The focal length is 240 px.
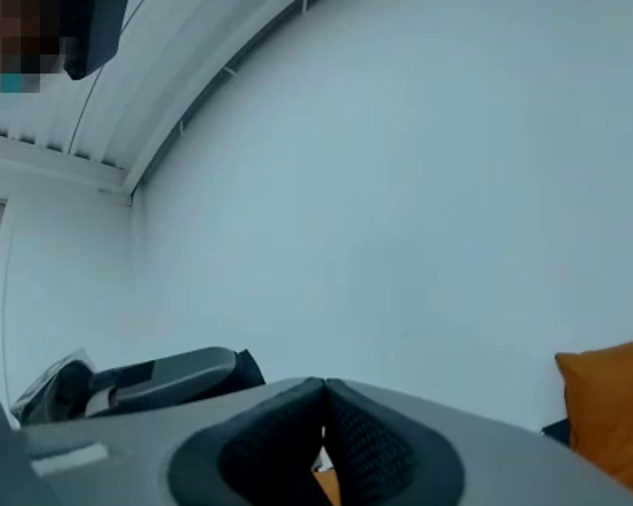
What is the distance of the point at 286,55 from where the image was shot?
1.213 metres

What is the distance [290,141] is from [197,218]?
2.528 ft

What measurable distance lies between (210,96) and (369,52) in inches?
51.47

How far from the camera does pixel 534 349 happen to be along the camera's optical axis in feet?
1.581

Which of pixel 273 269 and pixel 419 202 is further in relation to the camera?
pixel 273 269

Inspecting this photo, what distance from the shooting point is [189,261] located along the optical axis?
4.620 feet

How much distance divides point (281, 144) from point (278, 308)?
75.7cm

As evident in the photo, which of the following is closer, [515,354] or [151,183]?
[515,354]

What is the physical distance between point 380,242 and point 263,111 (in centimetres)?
101.0

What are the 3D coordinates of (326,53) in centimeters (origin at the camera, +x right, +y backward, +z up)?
(4.5, -104.3, 102.6)

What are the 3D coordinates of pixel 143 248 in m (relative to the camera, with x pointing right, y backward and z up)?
(-1.523, -1.873, 0.044)

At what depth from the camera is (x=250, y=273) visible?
42.91 inches

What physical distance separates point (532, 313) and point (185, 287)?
1.670 metres

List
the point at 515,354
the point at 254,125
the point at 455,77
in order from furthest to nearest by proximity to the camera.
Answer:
the point at 254,125, the point at 455,77, the point at 515,354

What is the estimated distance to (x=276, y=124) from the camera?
1145 mm

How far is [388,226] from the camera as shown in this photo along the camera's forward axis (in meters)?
0.768

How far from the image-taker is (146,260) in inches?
72.13

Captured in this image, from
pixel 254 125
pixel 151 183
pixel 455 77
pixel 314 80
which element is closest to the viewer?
pixel 455 77

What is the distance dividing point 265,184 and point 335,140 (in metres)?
0.395

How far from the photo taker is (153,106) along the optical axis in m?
1.606

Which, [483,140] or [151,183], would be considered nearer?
[483,140]

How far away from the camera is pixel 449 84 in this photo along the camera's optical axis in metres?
0.698

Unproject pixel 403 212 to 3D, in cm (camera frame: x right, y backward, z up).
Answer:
(27.8, -74.8, 13.3)
